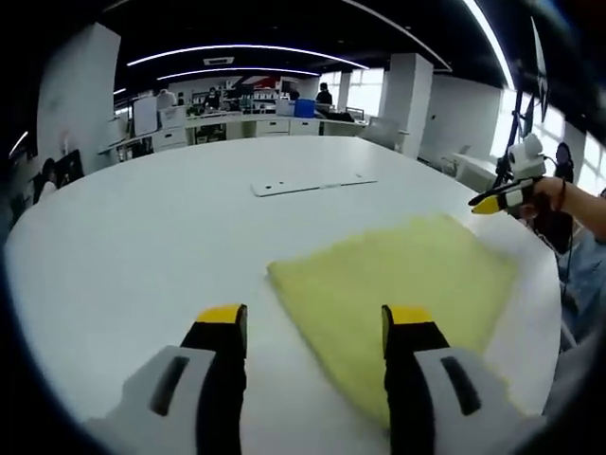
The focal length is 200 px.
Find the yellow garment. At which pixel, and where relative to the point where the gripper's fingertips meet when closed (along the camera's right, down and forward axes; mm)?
(402, 290), offset (98, 20, 63)

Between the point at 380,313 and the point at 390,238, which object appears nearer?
the point at 380,313

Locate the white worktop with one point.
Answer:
(170, 237)

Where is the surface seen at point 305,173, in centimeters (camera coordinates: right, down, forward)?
(-1.6, -11.4, 45.5)

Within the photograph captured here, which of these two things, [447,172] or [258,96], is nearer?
[447,172]

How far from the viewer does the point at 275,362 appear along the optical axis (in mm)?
123

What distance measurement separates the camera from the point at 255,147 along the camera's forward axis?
672mm

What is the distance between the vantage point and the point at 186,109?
5.104 ft

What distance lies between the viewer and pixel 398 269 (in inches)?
8.40

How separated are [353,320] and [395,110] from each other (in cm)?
471.4

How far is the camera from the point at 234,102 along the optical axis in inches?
179.08

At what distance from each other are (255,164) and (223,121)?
6.000 feet

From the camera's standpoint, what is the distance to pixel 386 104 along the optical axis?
3.80 m

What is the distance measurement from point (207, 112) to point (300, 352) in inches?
218.22

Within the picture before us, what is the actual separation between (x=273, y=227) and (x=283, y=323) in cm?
14.5

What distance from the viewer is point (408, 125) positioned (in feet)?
11.63

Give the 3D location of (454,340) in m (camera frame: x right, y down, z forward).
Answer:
(0.137, 0.113, 0.130)

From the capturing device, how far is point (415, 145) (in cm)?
392.4

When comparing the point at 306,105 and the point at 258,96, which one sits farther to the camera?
the point at 258,96
